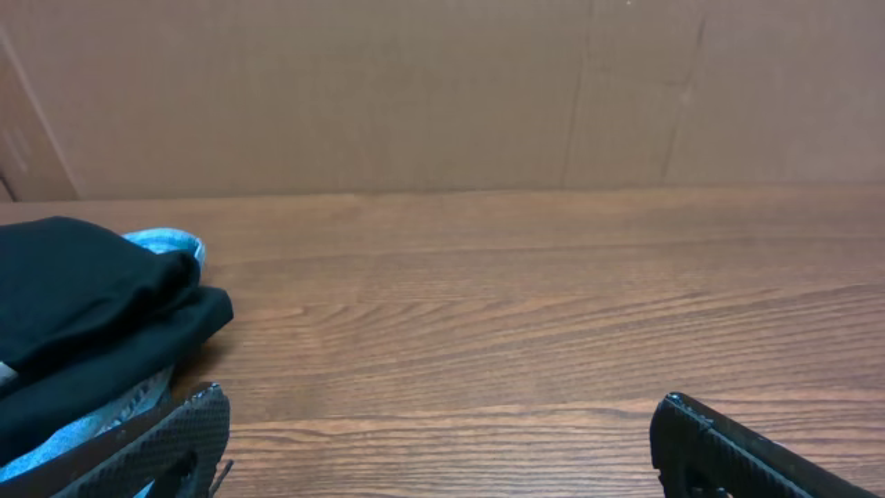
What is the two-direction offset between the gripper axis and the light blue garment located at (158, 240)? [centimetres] 24.1 centimetres left / 8.5 centimetres down
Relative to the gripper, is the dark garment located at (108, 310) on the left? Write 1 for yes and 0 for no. 1
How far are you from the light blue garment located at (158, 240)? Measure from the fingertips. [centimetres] around 37.1 centimetres
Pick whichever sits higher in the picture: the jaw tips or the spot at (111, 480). the jaw tips
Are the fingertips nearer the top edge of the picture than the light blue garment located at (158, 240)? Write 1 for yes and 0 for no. 0
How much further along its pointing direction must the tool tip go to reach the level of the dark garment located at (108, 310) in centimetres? around 14.2 centimetres
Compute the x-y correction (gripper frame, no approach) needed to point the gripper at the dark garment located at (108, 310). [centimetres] 19.1 centimetres left / 7.0 centimetres down
